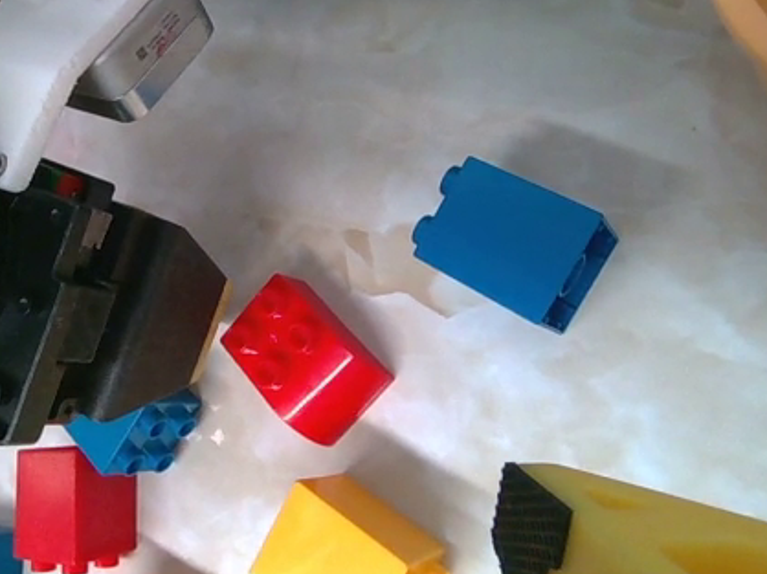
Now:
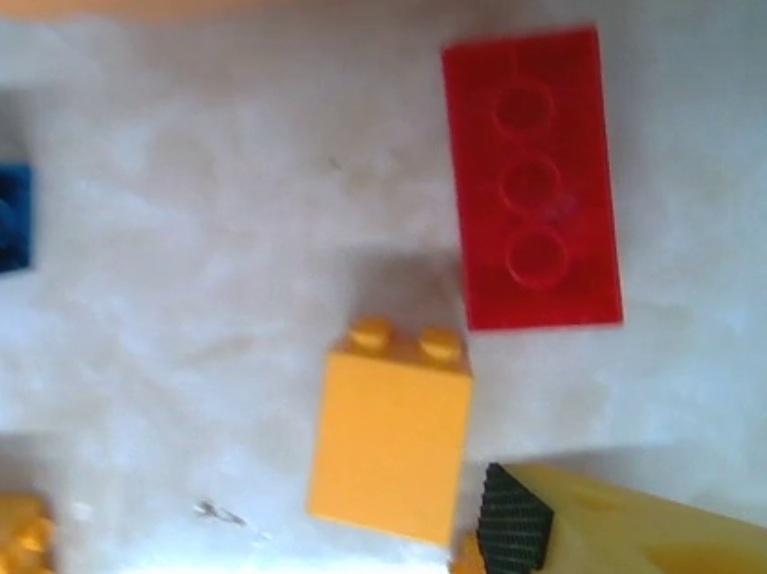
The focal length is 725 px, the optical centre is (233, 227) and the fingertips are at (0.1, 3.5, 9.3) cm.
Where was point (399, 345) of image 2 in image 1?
out of view
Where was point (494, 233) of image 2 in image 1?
out of view
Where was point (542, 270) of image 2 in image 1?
out of view
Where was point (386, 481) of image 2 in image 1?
out of view
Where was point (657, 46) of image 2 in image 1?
out of view
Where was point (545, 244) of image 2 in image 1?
out of view
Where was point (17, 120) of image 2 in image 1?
[621, 186]
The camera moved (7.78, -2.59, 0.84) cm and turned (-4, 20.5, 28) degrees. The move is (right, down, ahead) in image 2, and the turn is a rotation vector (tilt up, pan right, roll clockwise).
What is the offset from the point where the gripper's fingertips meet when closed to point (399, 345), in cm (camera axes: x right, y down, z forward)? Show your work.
In image 1: out of view, so can't triangulate
Depth by eye ≈ 16.6 cm
Right of the camera = (x - centre x) * depth / focal length = (399 - 233) * 16.6 / 725 = 3.8 cm
Down from the camera = (y - centre y) * depth / focal length = (345 - 227) * 16.6 / 725 = 2.7 cm
Offset = (right, down, depth) - fingertips = (3.8, 2.7, 16.6) - (0.1, 3.5, 9.3) = (3.7, -0.8, 7.3) cm
If I closed now, would that point be between the fingertips? no
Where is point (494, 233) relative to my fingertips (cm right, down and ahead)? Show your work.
In image 1: out of view, so can't triangulate
Depth by eye ≈ 15.9 cm
Right of the camera = (x - centre x) * depth / focal length = (494 - 233) * 15.9 / 725 = 5.7 cm
Down from the camera = (y - centre y) * depth / focal length = (233 - 227) * 15.9 / 725 = 0.1 cm
Offset = (right, down, depth) - fingertips = (5.7, 0.1, 15.9) - (0.1, 3.5, 9.3) = (5.6, -3.4, 6.6) cm
If I closed now, would that point be between the fingertips? no
